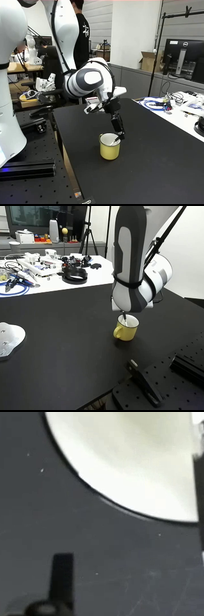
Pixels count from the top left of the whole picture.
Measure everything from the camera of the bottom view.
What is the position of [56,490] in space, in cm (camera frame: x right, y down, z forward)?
(-3.0, -1.5, 30.9)

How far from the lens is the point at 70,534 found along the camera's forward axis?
0.333 metres

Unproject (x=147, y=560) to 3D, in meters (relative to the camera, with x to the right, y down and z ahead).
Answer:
(0.032, 0.033, 0.335)

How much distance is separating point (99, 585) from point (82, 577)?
0.015 m

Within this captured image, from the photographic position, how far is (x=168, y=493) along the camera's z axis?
18.7 centimetres

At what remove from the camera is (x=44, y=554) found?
1.163ft

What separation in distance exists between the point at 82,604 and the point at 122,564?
0.211 feet

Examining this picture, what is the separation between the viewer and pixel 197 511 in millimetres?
186

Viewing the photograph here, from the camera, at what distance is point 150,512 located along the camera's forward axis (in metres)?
0.188

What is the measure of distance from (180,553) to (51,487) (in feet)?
0.322

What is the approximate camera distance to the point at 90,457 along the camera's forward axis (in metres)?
0.175

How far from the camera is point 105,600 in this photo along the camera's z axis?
376 millimetres

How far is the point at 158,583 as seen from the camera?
34.8 centimetres

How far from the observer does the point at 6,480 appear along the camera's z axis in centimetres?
31.3

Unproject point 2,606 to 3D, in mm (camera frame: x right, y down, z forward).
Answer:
(-89, 83, 414)
